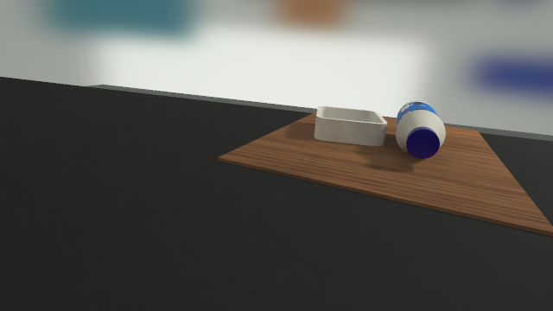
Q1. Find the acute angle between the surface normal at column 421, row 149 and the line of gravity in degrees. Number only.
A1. 90

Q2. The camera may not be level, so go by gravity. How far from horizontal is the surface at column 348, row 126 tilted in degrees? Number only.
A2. 90

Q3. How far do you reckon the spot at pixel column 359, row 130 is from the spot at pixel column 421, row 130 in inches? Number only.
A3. 3

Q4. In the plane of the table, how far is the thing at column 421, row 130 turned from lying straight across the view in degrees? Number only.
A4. 70

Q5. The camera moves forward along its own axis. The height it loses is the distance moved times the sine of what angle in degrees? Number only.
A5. 18

